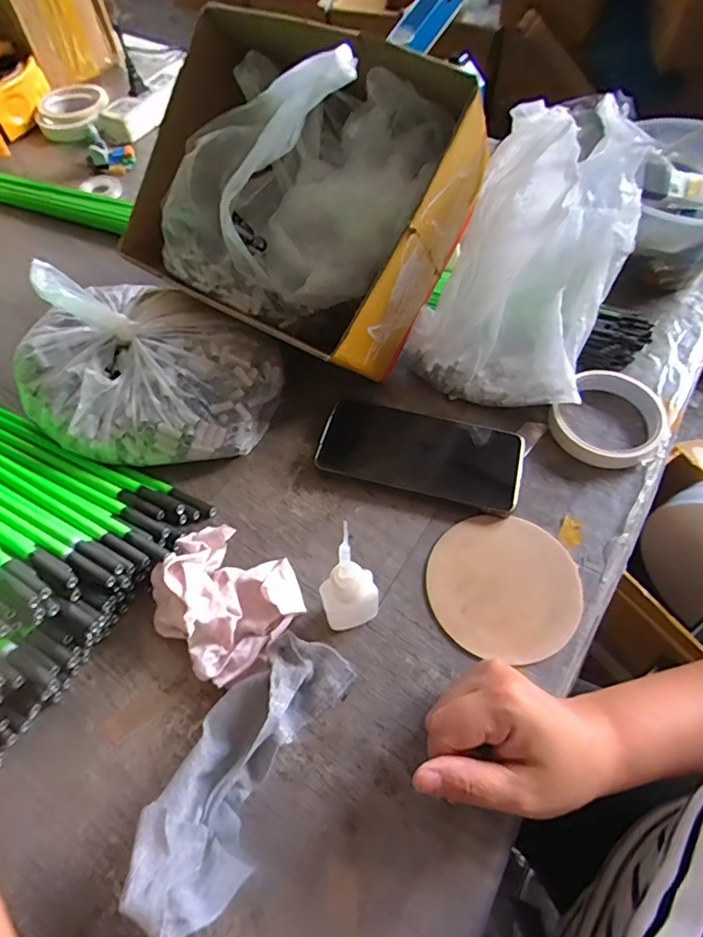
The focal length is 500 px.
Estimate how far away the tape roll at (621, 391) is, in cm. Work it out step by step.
Endpoints: (548, 421), (667, 421)
Physical size ≈ 9.7 cm
Apparent size = 667 - 548 = 119 px
Depth = focal length * physical size / apparent size = 500 * 9.7 / 119 = 40.8 cm
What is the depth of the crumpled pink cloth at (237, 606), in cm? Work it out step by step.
Endpoints: (291, 565), (192, 667)
Physical size ≈ 9.7 cm
Apparent size = sqrt((291 - 192)^2 + (667 - 565)^2) = 142 px
Depth = focal length * physical size / apparent size = 500 * 9.7 / 142 = 34.2 cm
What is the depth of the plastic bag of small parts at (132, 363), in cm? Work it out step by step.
Endpoints: (16, 350), (277, 407)
Physical size ≈ 21.2 cm
Apparent size = sqrt((277 - 16)^2 + (407 - 350)^2) = 267 px
Depth = focal length * physical size / apparent size = 500 * 21.2 / 267 = 39.7 cm
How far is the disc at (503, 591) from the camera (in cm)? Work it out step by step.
Endpoints: (425, 591), (583, 591)
Physical size ≈ 11.3 cm
Apparent size = 583 - 425 = 158 px
Depth = focal length * physical size / apparent size = 500 * 11.3 / 158 = 35.8 cm
